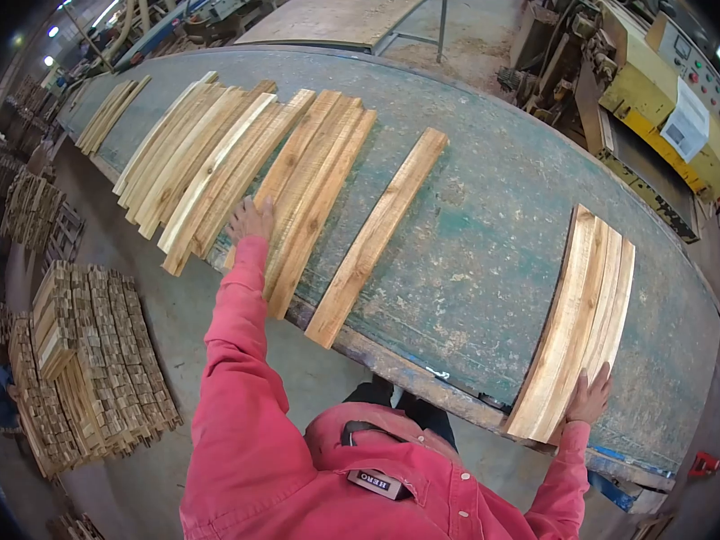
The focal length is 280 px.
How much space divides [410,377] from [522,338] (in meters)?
0.23

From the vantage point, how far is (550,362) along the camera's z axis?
16.55 inches

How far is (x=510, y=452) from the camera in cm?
98.6

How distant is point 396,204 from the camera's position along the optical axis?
52.5 cm

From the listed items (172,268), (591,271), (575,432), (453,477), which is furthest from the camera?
(172,268)

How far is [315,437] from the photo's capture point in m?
0.40

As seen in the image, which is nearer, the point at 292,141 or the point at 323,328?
the point at 323,328

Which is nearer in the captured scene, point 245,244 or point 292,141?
point 245,244

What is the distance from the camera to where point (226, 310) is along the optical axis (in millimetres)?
365

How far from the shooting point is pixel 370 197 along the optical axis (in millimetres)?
559

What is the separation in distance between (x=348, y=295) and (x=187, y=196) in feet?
1.62

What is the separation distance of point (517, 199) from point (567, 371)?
38.3 cm

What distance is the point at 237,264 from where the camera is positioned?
431mm

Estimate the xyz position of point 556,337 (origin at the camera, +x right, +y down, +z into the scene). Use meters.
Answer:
(0.383, 0.127, 0.429)

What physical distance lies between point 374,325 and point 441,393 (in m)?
0.18

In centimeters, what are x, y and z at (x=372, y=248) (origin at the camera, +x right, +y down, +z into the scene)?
(2.3, -3.9, 51.0)

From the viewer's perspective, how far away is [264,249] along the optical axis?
484 mm

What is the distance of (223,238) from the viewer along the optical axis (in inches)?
22.99

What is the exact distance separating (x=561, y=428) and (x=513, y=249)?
1.297 ft

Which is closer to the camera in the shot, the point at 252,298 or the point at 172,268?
the point at 252,298

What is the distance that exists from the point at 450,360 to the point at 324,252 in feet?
1.04

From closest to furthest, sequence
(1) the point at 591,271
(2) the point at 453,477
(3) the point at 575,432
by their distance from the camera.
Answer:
(2) the point at 453,477 → (3) the point at 575,432 → (1) the point at 591,271

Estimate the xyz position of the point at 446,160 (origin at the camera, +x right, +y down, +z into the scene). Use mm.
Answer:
(192, -248, 568)
